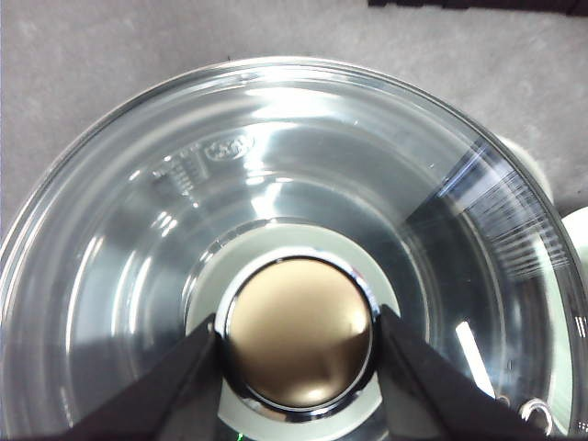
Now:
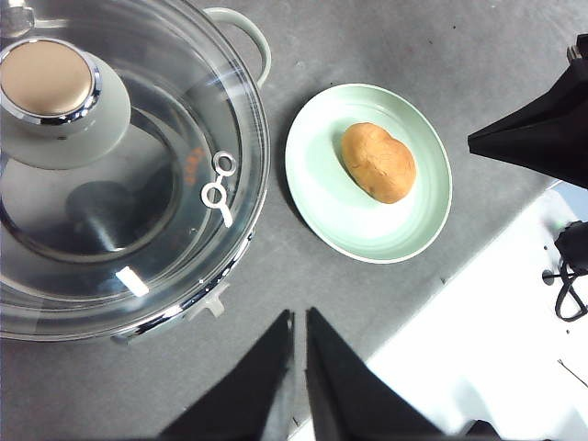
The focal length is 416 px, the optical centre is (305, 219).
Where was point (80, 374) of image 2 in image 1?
out of view
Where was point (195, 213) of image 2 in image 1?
hidden
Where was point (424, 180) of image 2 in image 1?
out of view
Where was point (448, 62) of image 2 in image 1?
out of view
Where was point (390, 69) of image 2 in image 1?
out of view
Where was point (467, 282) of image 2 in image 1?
out of view
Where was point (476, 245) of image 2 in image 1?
out of view
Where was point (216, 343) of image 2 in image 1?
out of view
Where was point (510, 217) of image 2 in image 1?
out of view
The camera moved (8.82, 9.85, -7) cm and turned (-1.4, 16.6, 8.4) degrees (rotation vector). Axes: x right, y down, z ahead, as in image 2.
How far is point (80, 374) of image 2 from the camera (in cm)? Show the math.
In image 1: out of view, so can't triangulate
Depth by eye ≈ 34.0 cm
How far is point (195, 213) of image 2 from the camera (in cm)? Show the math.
In image 1: hidden, so can't triangulate
Depth by eye ≈ 35.2 cm
